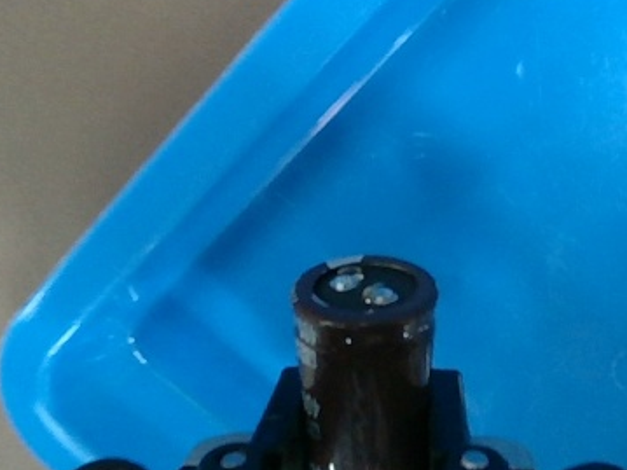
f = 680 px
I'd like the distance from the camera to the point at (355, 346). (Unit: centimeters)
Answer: 12.5cm
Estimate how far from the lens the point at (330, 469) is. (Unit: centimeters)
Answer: 13.9cm
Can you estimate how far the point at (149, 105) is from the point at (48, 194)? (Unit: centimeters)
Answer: 4.3cm
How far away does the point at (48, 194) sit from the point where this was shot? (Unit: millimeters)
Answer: 204mm
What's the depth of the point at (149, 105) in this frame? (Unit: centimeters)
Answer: 18.5cm
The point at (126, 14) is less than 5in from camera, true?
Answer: no
